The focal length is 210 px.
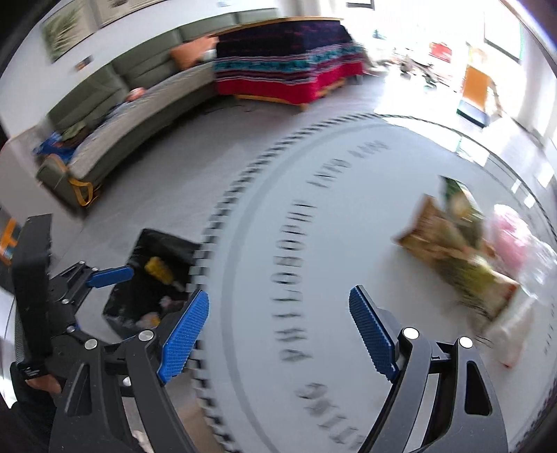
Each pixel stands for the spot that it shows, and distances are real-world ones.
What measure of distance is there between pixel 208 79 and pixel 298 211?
1669mm

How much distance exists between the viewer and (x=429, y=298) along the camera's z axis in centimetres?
20.2

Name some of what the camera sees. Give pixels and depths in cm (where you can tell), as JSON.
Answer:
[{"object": "round grey table", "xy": [313, 278], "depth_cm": 24.0}, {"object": "black-lined bin", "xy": [153, 278], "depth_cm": 64.2}, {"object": "blurred snack packet", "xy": [449, 250], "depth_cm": 17.7}, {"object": "pink-and-clear bag", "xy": [511, 250]}]

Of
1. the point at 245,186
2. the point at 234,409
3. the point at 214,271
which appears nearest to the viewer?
the point at 234,409

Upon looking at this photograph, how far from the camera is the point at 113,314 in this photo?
497mm

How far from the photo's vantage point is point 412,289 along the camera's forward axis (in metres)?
0.212

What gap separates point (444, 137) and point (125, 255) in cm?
131.3

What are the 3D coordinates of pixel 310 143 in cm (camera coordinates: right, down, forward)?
(6.0, -17.5, 38.2)

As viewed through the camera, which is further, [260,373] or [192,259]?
[192,259]

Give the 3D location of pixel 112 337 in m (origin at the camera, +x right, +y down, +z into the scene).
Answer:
(-0.726, 0.448, 0.630)

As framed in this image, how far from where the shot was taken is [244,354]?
0.661 feet

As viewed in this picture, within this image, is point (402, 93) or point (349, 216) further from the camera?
point (402, 93)

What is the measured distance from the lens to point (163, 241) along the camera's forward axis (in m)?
0.567

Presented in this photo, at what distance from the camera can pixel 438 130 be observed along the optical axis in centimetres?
36.5

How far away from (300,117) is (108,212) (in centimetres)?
143.9

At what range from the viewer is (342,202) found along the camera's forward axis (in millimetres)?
293

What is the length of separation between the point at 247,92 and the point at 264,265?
1.590 m

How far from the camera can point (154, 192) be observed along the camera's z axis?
1.084 meters
